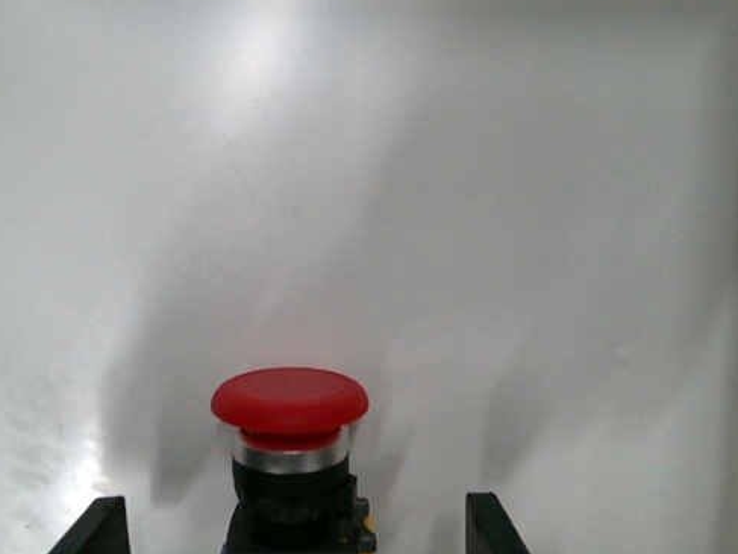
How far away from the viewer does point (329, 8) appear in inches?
6.20

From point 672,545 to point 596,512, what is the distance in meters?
0.027

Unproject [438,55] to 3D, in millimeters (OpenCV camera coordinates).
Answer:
(19, -60, 162)

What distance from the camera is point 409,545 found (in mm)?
174

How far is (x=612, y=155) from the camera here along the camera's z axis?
169mm

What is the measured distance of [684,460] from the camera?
0.180 metres

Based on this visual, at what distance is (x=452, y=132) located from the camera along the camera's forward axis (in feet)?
0.538

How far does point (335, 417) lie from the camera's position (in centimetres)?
13.6

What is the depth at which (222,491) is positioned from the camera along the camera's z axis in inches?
6.53

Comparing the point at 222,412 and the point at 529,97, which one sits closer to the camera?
the point at 222,412

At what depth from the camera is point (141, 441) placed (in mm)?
162

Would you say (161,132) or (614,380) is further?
(614,380)

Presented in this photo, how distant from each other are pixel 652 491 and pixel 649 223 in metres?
0.081

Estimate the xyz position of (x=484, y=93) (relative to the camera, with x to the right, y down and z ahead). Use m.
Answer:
(0.031, -0.050, 0.164)

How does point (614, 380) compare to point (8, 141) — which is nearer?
point (8, 141)

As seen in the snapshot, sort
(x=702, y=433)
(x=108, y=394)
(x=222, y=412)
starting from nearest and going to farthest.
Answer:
1. (x=222, y=412)
2. (x=108, y=394)
3. (x=702, y=433)

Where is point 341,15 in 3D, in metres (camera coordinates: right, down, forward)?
(-0.007, -0.070, 0.158)

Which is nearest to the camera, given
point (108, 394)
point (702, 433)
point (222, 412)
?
point (222, 412)

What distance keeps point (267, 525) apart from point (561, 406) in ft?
0.299

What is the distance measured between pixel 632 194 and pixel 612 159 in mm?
12

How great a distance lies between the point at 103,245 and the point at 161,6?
6.5 cm

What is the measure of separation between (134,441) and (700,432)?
16.7 centimetres

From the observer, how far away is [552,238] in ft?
0.556
